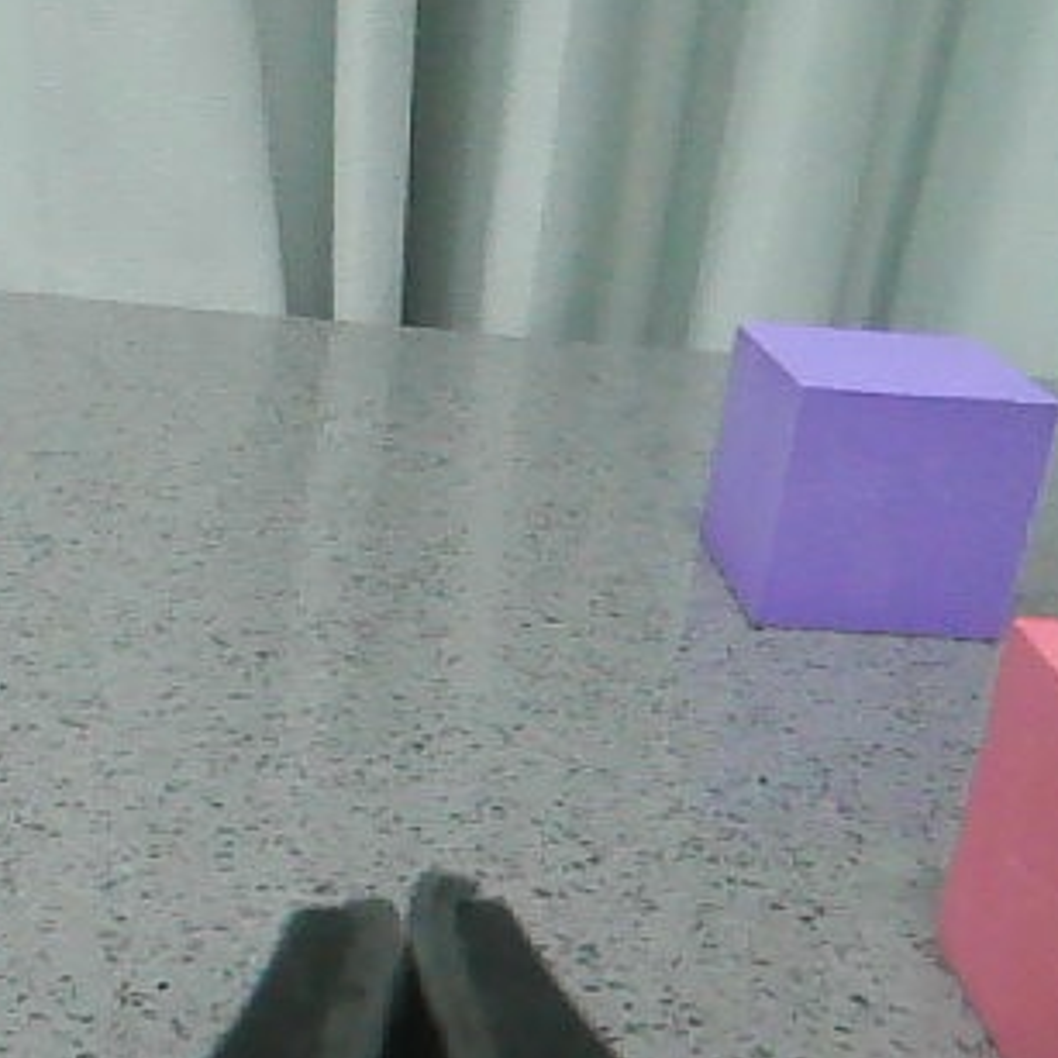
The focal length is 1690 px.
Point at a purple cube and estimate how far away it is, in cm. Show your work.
Position in the image: (880, 460)
Opposite edges: (715, 469), (1038, 494)
Size in the image = √((1038 - 715)² + (494 - 469)²) = 324 px
Physical size ≈ 8.0 cm
Distance from the camera = focal length × physical size / size in the image = 1690 × 8.0 / 324 = 41.7 cm
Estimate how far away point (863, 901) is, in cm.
29.5
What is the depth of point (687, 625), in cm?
40.1
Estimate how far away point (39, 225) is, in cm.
62.5
